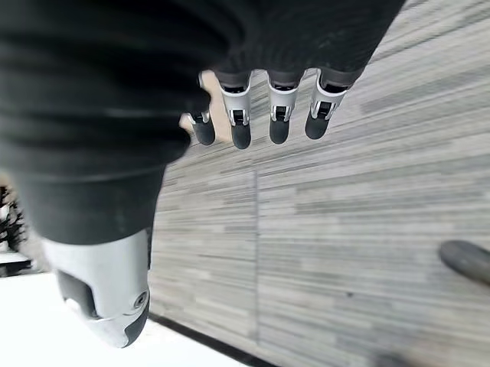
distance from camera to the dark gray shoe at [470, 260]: 450 mm
